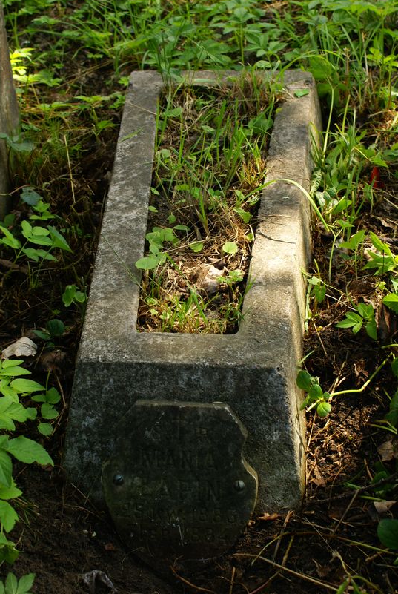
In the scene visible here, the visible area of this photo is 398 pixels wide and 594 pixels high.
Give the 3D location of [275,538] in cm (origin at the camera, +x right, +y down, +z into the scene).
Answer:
(22, 71, 222)

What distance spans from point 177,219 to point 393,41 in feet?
5.15

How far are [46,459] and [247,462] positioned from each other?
0.59m

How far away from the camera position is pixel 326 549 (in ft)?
7.15

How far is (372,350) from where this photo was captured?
2.61 meters

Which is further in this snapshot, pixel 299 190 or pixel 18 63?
pixel 18 63

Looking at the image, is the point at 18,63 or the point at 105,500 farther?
the point at 18,63

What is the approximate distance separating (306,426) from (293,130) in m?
1.26

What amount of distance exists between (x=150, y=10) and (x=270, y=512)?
109 inches

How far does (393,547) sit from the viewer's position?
206 centimetres

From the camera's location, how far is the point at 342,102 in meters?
3.51

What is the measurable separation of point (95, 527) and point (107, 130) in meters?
2.01

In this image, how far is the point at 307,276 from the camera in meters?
2.74

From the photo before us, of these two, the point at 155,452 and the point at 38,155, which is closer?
the point at 155,452

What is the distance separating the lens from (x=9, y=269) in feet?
9.97

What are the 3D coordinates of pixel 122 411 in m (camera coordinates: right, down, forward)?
(-0.23, 0.34, 2.29)

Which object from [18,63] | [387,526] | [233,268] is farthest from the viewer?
[18,63]

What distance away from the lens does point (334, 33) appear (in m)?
3.72

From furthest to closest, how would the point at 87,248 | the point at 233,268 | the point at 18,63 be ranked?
the point at 18,63, the point at 87,248, the point at 233,268

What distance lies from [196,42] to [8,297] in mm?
1651

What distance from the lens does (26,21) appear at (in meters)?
4.37

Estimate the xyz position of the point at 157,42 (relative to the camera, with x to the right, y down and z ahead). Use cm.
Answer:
(-20, -122, 366)

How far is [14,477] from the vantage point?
7.79 ft
